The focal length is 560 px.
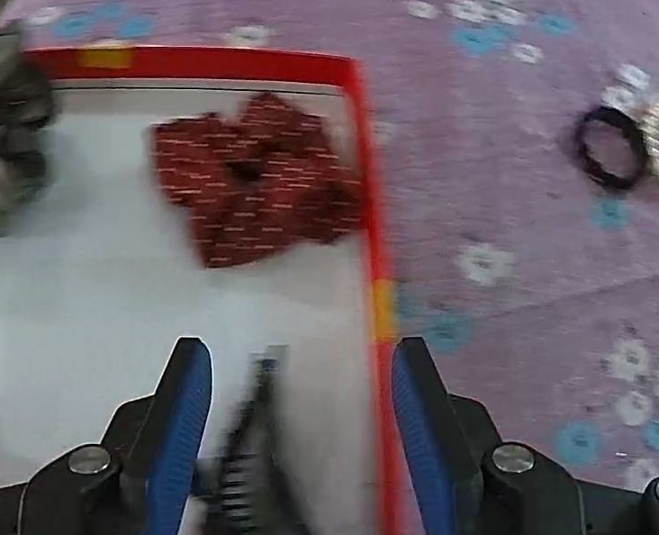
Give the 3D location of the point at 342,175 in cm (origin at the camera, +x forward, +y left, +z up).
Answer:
(24.5, -0.6, 4.1)

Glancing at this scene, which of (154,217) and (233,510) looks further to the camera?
(154,217)

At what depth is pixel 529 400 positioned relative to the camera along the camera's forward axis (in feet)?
0.80

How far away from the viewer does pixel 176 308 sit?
23.6cm

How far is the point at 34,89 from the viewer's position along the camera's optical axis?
228 millimetres

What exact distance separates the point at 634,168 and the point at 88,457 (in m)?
0.33

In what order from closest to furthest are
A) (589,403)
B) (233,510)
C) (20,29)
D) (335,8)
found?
(233,510)
(20,29)
(589,403)
(335,8)

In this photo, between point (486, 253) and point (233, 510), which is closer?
point (233, 510)

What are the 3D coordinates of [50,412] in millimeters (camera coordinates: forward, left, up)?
(209, 117, -64)

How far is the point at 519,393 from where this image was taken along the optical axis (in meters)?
0.24

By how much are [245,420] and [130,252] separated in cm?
9.2

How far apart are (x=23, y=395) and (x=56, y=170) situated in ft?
0.37

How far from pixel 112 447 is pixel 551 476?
0.07 m

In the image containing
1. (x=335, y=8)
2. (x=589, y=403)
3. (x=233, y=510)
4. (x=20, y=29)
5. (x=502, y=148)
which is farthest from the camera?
(x=335, y=8)

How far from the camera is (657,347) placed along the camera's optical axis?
10.19 inches

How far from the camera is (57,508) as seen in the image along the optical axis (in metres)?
0.07

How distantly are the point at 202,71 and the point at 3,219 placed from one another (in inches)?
5.16

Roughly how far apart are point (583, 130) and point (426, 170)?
0.11 meters

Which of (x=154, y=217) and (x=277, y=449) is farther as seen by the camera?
(x=154, y=217)

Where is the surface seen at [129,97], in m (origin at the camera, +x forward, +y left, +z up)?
(0.273, 0.107, 0.090)

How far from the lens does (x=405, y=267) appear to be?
10.39 inches

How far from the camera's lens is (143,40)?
0.999 feet

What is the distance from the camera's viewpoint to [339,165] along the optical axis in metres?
0.25
